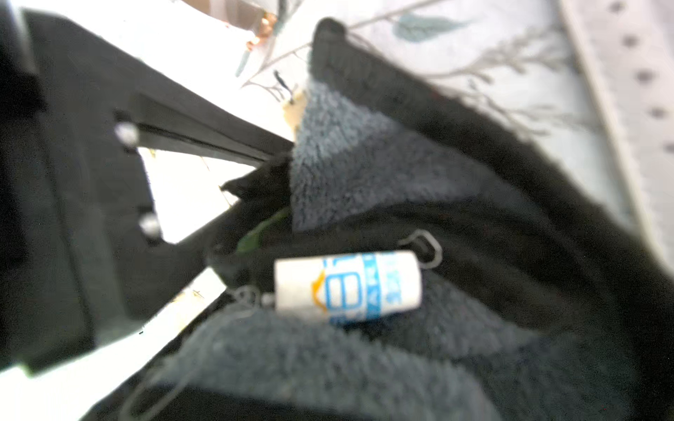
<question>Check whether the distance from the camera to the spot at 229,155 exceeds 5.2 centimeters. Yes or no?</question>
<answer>Yes.</answer>
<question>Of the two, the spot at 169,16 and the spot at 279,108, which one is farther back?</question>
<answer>spot at 169,16</answer>
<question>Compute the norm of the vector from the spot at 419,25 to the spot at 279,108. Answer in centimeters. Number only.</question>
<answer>6.9</answer>
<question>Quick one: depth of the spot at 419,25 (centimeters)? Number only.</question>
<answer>7.1</answer>
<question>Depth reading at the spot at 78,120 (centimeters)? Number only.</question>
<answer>4.9</answer>
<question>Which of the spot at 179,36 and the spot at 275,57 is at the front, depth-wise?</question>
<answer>spot at 275,57</answer>
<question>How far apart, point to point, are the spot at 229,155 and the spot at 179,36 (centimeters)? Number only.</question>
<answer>13.1</answer>
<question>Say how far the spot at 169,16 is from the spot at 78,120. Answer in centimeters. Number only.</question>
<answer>16.9</answer>
